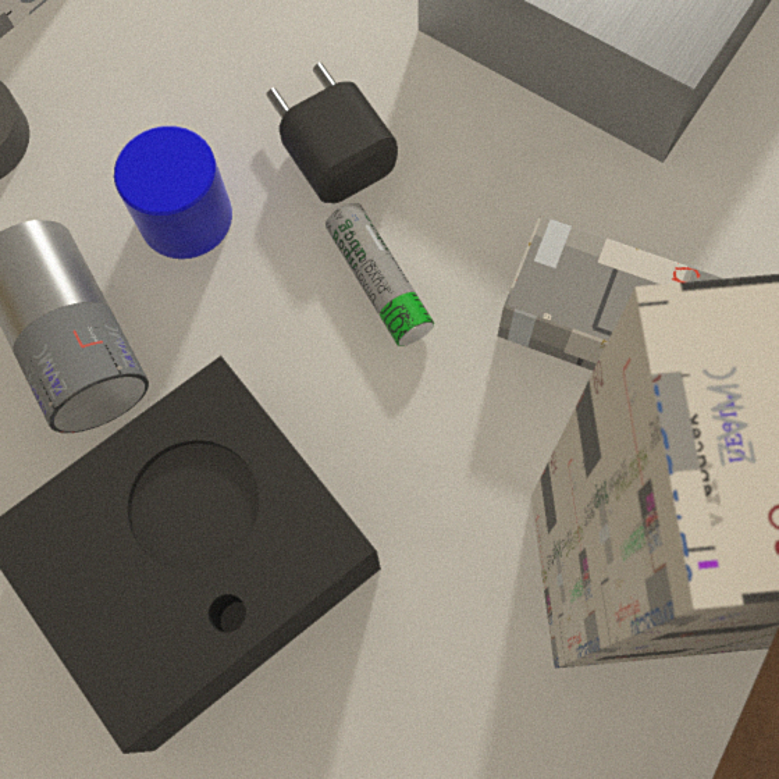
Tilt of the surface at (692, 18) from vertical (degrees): 90 degrees
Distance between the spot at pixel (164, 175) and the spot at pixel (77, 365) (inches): 2.7 in
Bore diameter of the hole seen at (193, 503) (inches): 1.5 in
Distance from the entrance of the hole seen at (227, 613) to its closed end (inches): 0.8 in
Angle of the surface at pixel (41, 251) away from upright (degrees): 65 degrees
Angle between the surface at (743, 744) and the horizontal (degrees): 90 degrees
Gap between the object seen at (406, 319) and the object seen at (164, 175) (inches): 1.3 in
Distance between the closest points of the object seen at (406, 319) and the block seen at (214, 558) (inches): 1.9 in
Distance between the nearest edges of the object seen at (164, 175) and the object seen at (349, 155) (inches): 1.0 in
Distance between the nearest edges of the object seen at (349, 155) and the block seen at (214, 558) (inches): 2.8 in
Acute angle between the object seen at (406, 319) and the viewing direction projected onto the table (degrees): 25 degrees
